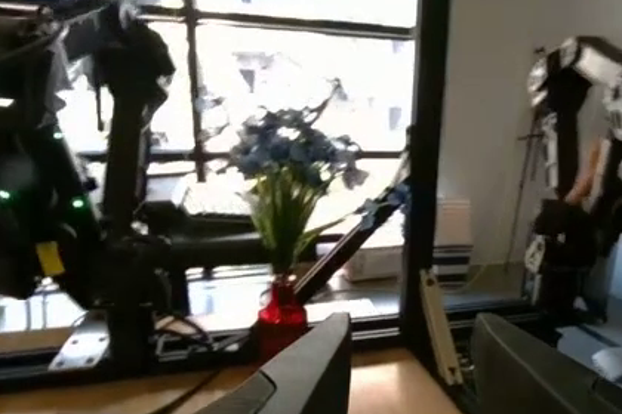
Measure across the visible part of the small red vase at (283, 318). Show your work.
Real size ≈ 6.1 cm
Edge pixels: (258, 318), (307, 318)
Size in the image = 307 - 258 = 49 px
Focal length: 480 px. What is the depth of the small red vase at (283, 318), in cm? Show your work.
Distance from the camera = focal length · real size / size in the image = 480 · 6.1 / 49 = 59.8 cm
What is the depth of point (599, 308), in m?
3.026
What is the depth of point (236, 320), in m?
0.675
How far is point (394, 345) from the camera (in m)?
0.660
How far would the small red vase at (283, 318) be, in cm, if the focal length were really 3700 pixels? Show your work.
Distance from the camera = focal length · real size / size in the image = 3700 · 6.1 / 49 = 460.6 cm
